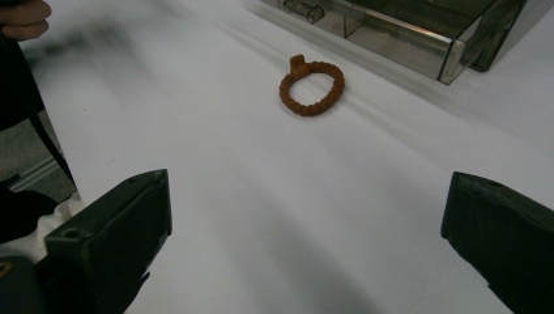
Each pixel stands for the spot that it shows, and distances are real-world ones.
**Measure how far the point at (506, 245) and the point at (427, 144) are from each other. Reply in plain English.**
About 12.5 cm, straight-line.

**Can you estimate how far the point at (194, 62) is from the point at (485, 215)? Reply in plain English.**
Looks like 26.7 cm.

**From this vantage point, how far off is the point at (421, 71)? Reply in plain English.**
Roughly 17.3 cm from the viewpoint.

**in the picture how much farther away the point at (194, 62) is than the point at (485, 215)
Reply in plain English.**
Approximately 20.3 cm.

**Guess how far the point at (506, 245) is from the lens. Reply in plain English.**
The point at (506, 245) sits about 6.9 cm away.

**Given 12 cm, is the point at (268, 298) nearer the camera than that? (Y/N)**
N

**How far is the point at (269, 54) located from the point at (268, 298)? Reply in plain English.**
Roughly 20.4 cm.

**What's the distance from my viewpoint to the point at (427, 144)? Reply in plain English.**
Roughly 18.3 cm.

